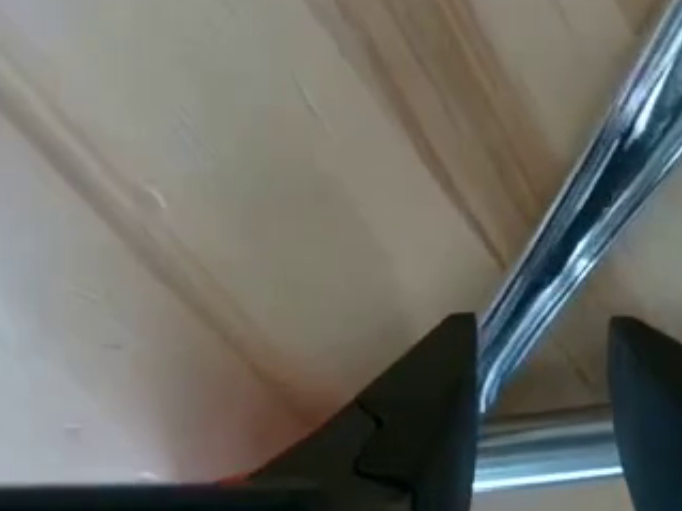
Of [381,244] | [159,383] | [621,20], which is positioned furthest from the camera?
[159,383]

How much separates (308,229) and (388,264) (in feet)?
0.054

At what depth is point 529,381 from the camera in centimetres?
14.1

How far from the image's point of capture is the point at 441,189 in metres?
0.128

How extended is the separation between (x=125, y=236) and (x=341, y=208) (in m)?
0.042

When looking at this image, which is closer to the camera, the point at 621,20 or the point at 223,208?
the point at 621,20

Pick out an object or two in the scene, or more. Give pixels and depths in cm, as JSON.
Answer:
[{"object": "steel utensil handle", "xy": [657, 110], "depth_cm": 11.2}]

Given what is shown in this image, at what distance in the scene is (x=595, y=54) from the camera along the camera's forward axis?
0.371 ft

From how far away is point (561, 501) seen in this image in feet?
0.502

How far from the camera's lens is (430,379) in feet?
0.266

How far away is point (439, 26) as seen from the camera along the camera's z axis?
116mm

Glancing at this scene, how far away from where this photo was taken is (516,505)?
155mm

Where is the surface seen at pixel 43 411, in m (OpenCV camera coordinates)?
(-0.061, 0.033, 0.163)

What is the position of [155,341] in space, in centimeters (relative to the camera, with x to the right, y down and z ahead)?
(-3.7, 1.7, 15.2)

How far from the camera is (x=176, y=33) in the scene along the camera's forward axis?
12.5cm

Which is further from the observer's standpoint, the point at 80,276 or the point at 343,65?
the point at 80,276

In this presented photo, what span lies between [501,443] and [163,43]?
9.9cm

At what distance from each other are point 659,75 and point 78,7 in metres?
0.100
